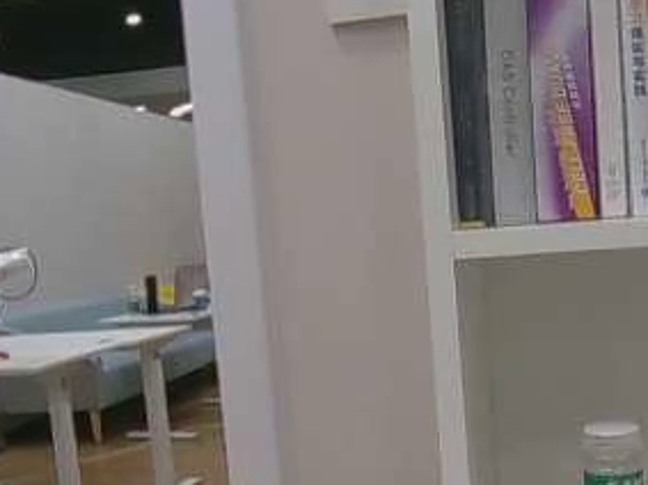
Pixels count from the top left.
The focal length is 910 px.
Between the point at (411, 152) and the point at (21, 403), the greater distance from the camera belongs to the point at (21, 403).
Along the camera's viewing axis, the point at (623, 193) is 23.6 inches out.
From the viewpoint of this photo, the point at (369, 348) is 33.1 inches away.
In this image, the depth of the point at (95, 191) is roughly 252.4 inches.
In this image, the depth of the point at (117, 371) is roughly 202.5 inches.
